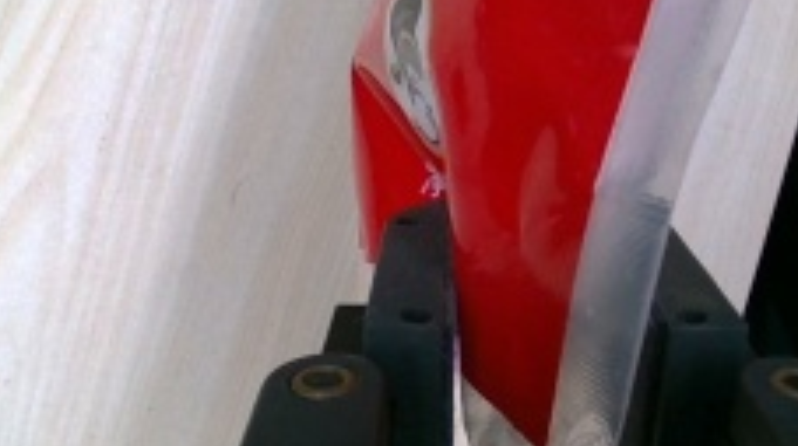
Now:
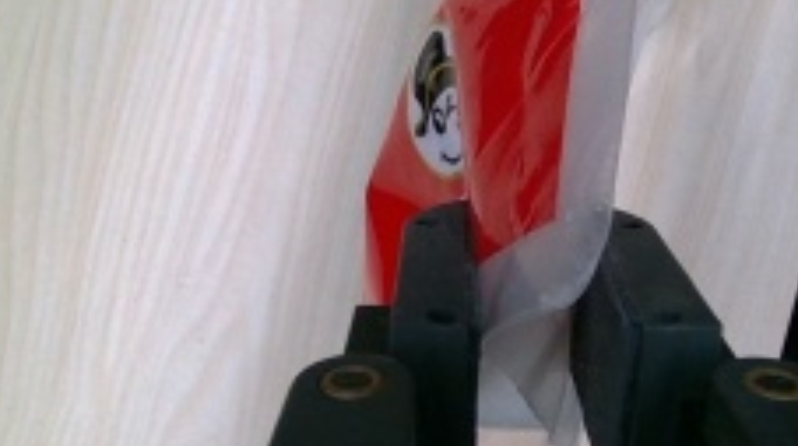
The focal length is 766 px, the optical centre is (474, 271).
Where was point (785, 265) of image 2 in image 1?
[769, 142]
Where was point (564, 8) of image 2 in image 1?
moved
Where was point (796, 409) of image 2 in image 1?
on the gripper
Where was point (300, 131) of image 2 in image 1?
out of view
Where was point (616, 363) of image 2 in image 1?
on the gripper
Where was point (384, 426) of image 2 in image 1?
on the gripper
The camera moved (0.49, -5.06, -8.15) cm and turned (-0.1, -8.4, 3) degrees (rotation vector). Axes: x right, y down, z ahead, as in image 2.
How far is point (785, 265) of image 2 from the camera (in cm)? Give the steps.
In image 1: (769, 142)
Lens distortion: small
With the camera's turn undone = (769, 142) rotated by (0.1, 8.4, -3) degrees = (899, 112)
Parallax in y = 112 - 265 = -153 px
Pixels from centre = 112 - 271 = -159 px
Depth = (focal length * move down - pixels from centre * move ahead) / parallax = (766 * (-5.06) - (-159) * (-8.15)) / (-153) = (-3875.96 - 1295.85) / (-153) = -5171.81 / (-153) = 33.8 cm
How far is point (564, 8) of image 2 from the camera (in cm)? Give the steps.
In image 1: it moved, so can't triangulate
Depth: about 10.0 cm
